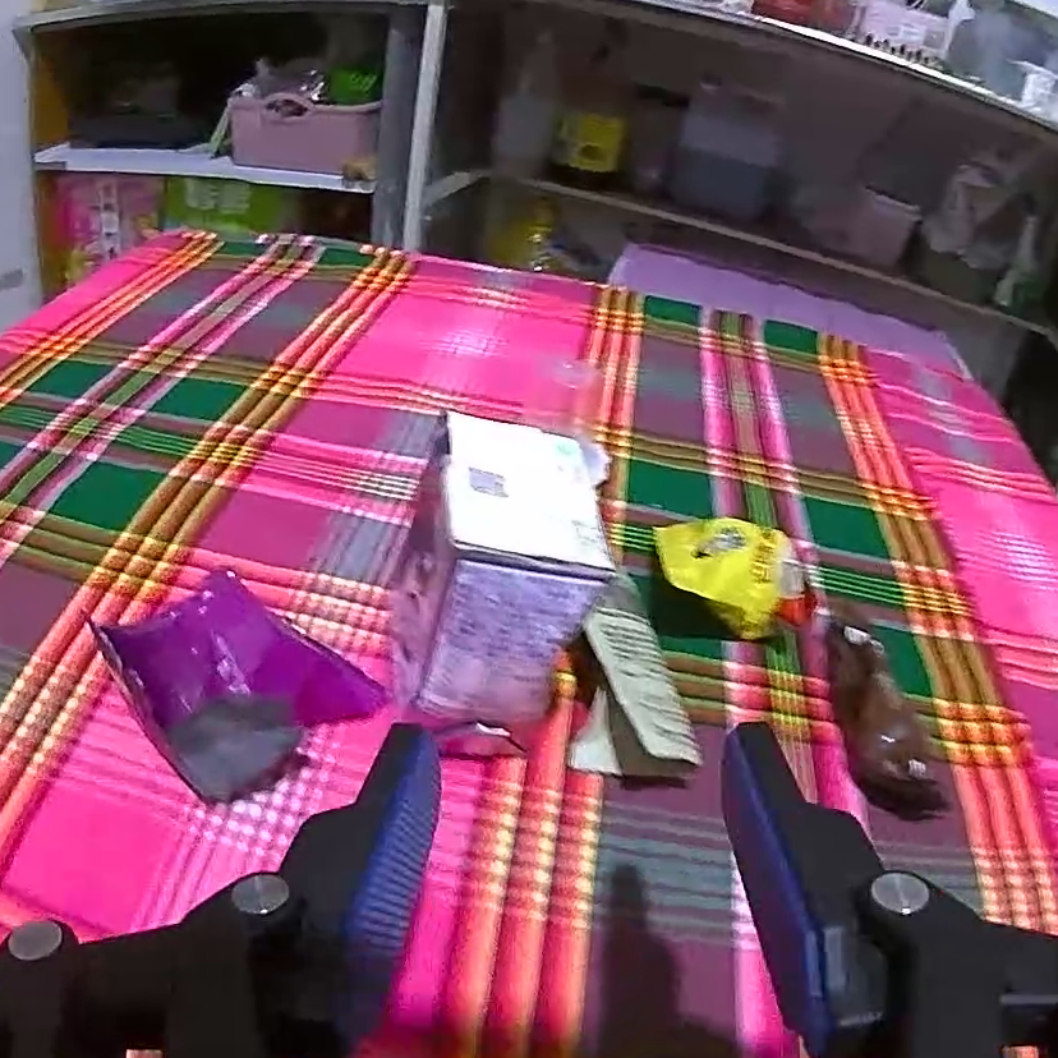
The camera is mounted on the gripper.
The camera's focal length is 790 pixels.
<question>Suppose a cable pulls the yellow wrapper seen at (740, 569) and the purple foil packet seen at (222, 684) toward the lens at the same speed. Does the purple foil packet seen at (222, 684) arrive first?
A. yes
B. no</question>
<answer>A</answer>
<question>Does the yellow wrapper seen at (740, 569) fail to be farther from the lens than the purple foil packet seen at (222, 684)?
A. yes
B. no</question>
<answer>B</answer>
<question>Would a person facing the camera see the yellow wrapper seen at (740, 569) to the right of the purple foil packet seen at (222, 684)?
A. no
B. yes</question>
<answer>A</answer>
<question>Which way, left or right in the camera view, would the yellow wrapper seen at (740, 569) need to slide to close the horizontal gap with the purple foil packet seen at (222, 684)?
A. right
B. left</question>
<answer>B</answer>
